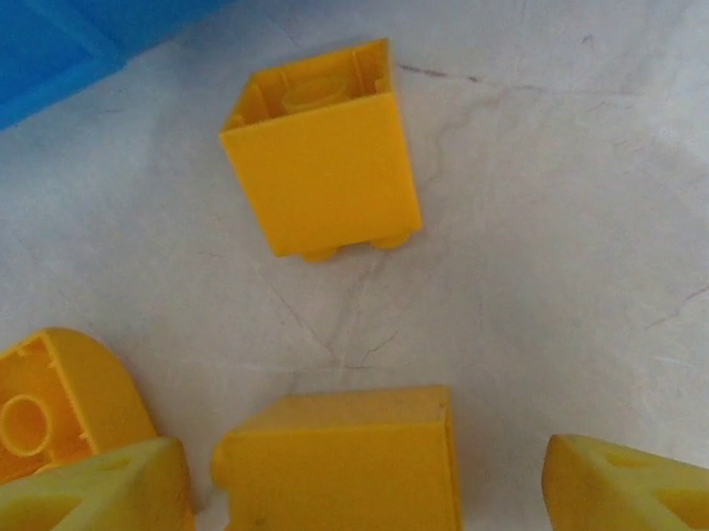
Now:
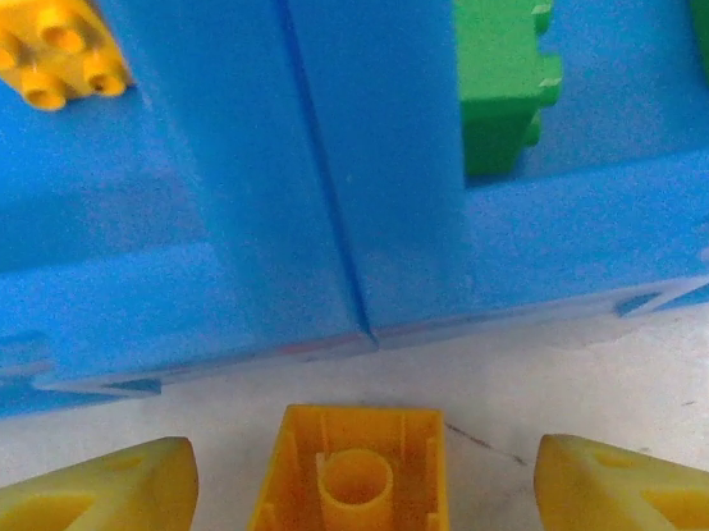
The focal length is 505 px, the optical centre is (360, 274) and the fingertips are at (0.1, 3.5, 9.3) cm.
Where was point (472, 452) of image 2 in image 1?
[427, 84]
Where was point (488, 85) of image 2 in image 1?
out of view
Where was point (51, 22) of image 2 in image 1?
out of view
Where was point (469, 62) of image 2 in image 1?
out of view
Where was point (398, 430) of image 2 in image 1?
[351, 63]
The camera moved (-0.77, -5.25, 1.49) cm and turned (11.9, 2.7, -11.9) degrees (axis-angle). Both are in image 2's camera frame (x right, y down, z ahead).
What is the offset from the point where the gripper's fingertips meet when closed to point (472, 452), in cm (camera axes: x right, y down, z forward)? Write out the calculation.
Match in image 1: (427, 84)
Lens distortion: small
Corrected for the turn = (427, 84) rotated by (-11.9, -2.7, 11.9) degrees = (425, 211)
Parallax in y = 211 - 452 = -241 px
Pixels from centre = 211 - 274 = -63 px
Depth = (focal length * move down - pixels from centre * move ahead) / parallax = (505 * (-5.25) - (-63) * 1.49) / (-241) = (-2651.25 - (-93.87)) / (-241) = -2557.38 / (-241) = 10.6 cm
Right of the camera = (x - centre x) * depth / focal length = (472 - 360) * 10.6 / 505 = 2.4 cm
Down from the camera = (y - centre y) * depth / focal length = (452 - 274) * 10.6 / 505 = 3.7 cm
Offset = (right, down, depth) - fingertips = (2.4, 3.7, 10.6) - (0.1, 3.5, 9.3) = (2.3, 0.2, 1.3) cm
Would the fingertips close on that exact spot? maybe
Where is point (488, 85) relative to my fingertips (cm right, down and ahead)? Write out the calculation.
Match in image 1: out of view, so can't triangulate
Depth by eye ~ 8.7 cm
Right of the camera = (x - centre x) * depth / focal length = (488 - 360) * 8.7 / 505 = 2.2 cm
Down from the camera = (y - centre y) * depth / focal length = (85 - 274) * 8.7 / 505 = -3.3 cm
Offset = (right, down, depth) - fingertips = (2.2, -3.3, 8.7) - (0.1, 3.5, 9.3) = (2.1, -6.8, -0.6) cm
Would the fingertips close on that exact spot? no
